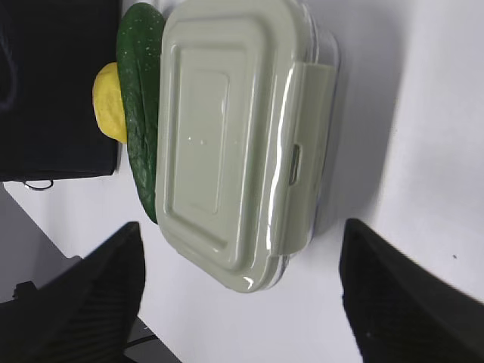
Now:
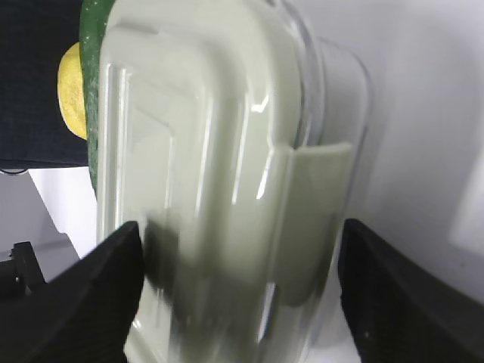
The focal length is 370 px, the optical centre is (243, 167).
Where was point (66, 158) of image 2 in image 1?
[90, 167]
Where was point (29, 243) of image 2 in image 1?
[30, 282]
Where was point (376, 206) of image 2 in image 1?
[350, 121]
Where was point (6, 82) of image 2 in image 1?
[46, 101]
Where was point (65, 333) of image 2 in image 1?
on the gripper
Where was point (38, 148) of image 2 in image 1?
[68, 159]
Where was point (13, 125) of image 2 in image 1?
[49, 139]
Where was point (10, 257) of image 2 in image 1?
[14, 297]
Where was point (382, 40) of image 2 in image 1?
[339, 19]
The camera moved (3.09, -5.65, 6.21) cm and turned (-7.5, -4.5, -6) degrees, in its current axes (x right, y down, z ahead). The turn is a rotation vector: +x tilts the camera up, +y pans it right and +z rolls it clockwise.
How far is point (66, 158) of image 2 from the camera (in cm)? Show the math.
Match in image 1: (90, 167)
Lens distortion: small
With the camera's turn undone = (90, 167) rotated by (7.5, 4.5, 6) degrees = (125, 105)
Shift in x = 125 - 66 = 59 px
Pixels from centre = 125 - 243 = -118 px
Depth = (focal length * move right - pixels from centre * move ahead) / shift = (370 * 3.09 - (-118) * 6.21) / 59 = (1143.3 - (-732.78)) / 59 = 1876.08 / 59 = 31.8 cm
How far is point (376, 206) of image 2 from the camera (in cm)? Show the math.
Match in image 1: (350, 121)
Lens distortion: small
With the camera's turn undone = (350, 121) rotated by (7.5, 4.5, 6) degrees = (392, 83)
Shift in y = 83 - 206 = -123 px
Pixels from centre = 83 - 167 = -84 px
Depth = (focal length * move down - pixels from centre * move ahead) / shift = (370 * (-5.65) - (-84) * 6.21) / (-123) = (-2090.5 - (-521.64)) / (-123) = -1568.86 / (-123) = 12.8 cm
